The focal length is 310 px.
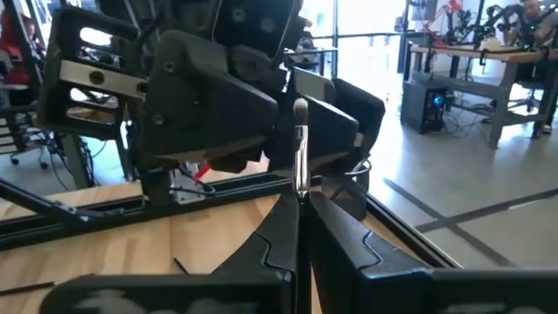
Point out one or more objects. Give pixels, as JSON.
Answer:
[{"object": "brush", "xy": [299, 148]}]

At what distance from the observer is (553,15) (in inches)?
107.81

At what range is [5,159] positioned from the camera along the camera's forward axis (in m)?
2.947

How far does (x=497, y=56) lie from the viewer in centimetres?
256.2

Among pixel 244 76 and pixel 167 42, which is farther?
pixel 244 76

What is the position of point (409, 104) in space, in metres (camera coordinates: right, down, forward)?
(1.407, -0.562, 3.352)

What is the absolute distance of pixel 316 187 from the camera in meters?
0.662

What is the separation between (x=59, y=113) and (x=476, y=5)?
4.139 metres

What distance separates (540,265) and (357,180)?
5.184 feet

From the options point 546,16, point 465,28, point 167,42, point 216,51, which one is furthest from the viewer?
point 465,28

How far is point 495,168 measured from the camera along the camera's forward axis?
2465 mm

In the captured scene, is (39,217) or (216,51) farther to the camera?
(39,217)

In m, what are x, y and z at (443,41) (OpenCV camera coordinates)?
(1.807, -1.262, 3.388)

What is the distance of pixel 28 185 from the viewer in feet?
7.885

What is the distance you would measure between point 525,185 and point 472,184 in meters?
0.349

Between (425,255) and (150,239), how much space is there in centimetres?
43.2

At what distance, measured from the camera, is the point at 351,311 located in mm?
63

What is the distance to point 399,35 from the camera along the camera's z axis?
389.4 cm
